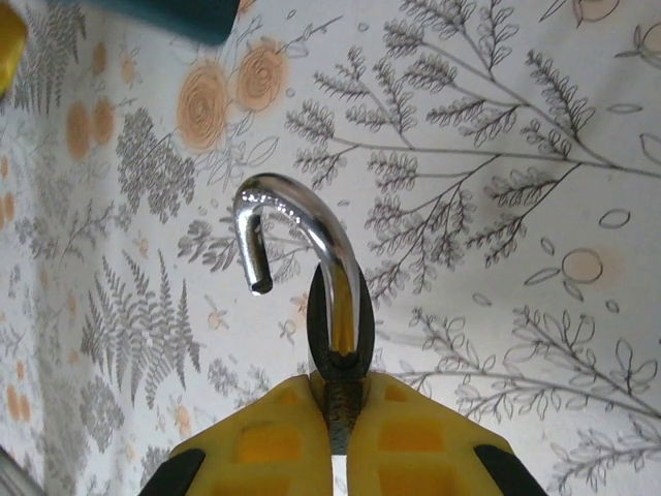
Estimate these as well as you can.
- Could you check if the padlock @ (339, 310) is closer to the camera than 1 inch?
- no
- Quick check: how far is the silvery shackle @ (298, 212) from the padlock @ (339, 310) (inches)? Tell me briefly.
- Roughly 0.8 inches.
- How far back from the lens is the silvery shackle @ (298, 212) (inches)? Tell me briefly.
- The depth is 2.8 inches.
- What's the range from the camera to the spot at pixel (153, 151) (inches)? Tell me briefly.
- 8.8 inches, roughly.
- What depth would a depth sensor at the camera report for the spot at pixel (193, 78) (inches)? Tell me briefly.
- About 7.7 inches from the camera.
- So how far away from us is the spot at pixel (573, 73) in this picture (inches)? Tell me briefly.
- Roughly 4.0 inches.
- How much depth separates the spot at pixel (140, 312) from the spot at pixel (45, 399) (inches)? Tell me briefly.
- The spot at pixel (45, 399) sits 4.7 inches further back.
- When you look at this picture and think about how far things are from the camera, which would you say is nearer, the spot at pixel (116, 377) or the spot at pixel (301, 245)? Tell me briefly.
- The spot at pixel (301, 245), I think.
